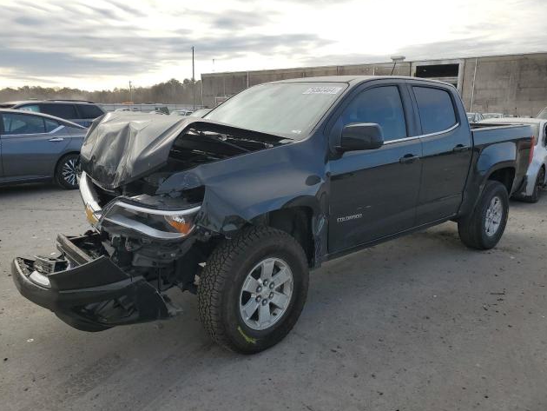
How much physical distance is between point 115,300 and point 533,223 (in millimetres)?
6415

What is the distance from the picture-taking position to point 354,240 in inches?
151

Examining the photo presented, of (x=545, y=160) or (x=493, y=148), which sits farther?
(x=545, y=160)

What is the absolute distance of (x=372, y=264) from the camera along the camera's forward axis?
5.00 meters

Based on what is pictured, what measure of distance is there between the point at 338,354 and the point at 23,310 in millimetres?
2597

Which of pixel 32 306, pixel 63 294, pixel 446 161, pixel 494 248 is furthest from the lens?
pixel 494 248

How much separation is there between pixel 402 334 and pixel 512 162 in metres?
3.18

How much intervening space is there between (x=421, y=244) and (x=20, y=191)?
7275 mm

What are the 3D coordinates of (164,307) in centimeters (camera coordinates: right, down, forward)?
(-66, 62, 275)

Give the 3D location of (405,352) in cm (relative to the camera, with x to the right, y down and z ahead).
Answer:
(94, 105, 322)

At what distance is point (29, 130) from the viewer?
27.0ft

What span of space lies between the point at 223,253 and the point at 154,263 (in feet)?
1.39

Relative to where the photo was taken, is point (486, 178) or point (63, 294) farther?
point (486, 178)

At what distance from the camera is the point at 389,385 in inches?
112

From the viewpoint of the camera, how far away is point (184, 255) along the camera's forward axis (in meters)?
2.93

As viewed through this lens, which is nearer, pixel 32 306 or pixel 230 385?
pixel 230 385

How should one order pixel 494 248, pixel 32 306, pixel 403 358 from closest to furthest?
pixel 403 358, pixel 32 306, pixel 494 248

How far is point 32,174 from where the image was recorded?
320 inches

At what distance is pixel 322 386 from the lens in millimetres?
2819

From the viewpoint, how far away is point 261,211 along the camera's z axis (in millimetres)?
2975

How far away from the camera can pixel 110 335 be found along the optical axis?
3407 mm

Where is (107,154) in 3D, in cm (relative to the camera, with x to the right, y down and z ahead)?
(-116, -36, 314)

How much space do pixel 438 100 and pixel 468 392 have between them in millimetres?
2979
